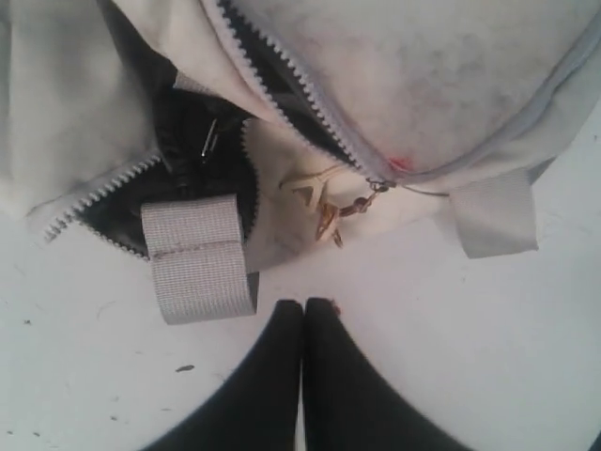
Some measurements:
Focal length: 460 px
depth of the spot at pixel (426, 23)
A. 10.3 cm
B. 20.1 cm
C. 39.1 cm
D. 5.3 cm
B.
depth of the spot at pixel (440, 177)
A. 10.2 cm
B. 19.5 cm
B.
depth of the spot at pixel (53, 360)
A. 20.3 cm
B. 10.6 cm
A.
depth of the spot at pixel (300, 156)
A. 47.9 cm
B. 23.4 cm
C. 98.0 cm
B.
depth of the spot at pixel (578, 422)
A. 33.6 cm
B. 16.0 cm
A.
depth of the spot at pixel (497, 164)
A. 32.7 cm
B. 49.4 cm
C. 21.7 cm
C.
